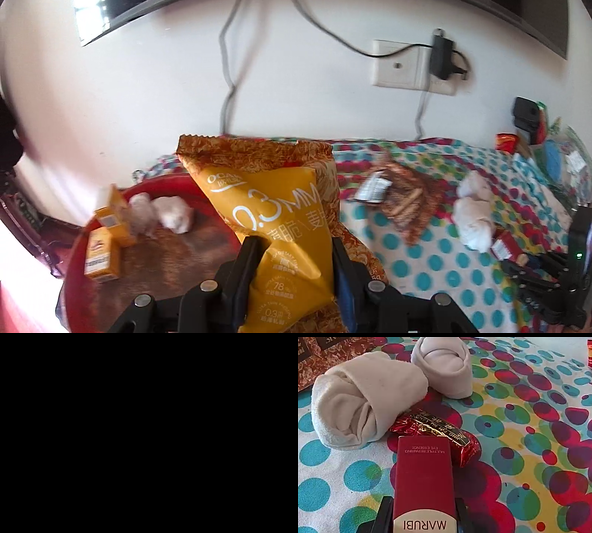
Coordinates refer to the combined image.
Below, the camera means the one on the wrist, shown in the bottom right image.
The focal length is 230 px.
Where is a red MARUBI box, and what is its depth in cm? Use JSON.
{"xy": [425, 490], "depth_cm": 10.7}
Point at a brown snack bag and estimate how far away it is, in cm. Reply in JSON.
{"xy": [311, 350], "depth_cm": 18.5}
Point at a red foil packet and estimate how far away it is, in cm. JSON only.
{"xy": [442, 432], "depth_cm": 14.0}
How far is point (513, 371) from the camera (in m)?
0.238
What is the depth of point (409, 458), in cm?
11.9
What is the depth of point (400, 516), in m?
0.099
